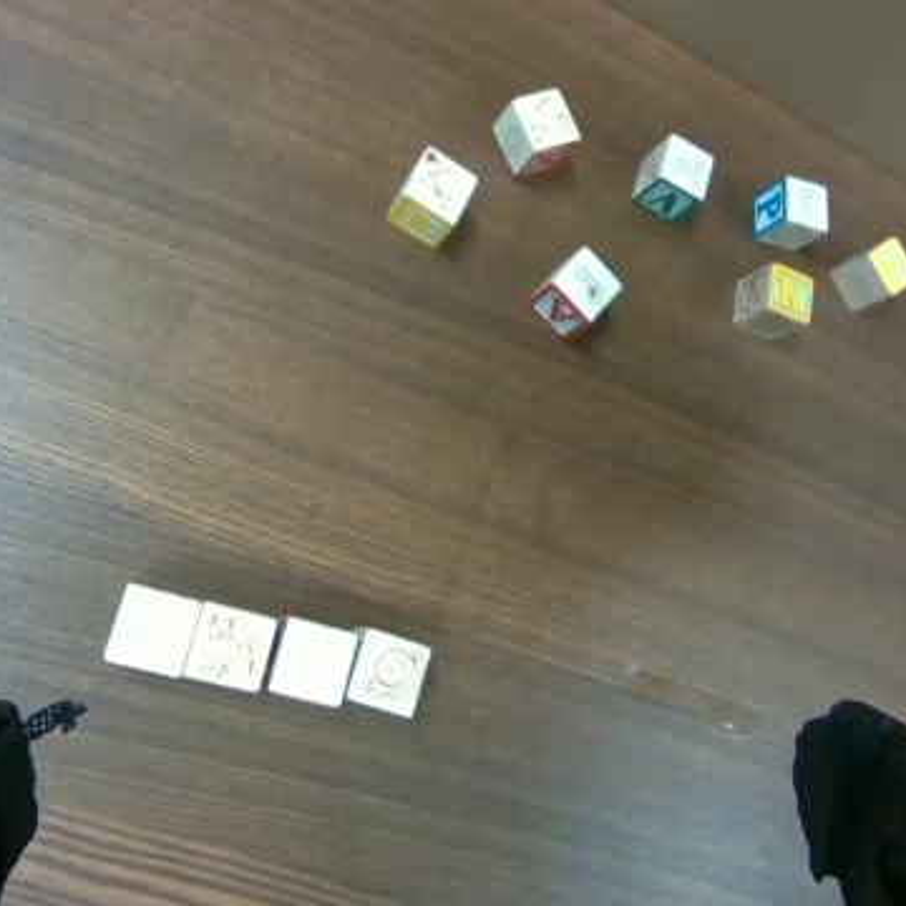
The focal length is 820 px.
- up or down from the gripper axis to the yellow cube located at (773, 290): down
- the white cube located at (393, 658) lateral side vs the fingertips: left
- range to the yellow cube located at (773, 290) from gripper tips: 42 centimeters
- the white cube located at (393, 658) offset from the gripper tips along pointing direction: 20 centimeters
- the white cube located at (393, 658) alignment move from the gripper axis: 2 centimeters left, 15 centimeters down
